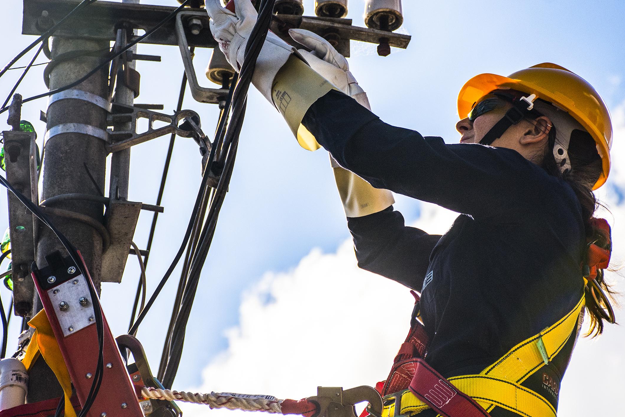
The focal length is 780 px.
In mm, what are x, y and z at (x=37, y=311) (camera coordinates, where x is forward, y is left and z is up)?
(3656, 1274, -474)

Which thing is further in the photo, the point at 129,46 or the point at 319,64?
the point at 129,46

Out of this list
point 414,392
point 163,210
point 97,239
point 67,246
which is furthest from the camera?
point 163,210

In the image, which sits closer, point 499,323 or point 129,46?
point 499,323

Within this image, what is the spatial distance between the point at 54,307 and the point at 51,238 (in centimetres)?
83

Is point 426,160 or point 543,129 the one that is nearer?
point 426,160

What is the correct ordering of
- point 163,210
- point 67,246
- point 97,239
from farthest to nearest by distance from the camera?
point 163,210 → point 97,239 → point 67,246

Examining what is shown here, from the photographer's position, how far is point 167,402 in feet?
9.77

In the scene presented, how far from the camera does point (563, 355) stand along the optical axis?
2.58 m

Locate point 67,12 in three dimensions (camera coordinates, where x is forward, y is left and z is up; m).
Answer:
(4.36, 1.37, 1.10)

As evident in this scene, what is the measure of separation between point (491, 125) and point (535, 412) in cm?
118

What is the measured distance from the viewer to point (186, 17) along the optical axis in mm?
4592

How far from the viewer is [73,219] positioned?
360 cm

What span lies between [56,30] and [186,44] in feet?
2.39

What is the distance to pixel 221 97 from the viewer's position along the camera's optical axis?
15.3ft

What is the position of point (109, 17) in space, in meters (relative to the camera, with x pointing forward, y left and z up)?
(4.35, 1.14, 1.07)

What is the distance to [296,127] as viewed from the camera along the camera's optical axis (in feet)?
9.03

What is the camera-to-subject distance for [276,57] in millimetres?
2858

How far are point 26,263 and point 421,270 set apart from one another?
190 centimetres

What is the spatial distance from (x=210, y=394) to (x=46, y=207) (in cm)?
139

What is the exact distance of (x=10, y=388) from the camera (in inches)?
113

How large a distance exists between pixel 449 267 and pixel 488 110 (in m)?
0.81

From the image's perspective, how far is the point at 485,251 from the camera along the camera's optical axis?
256cm
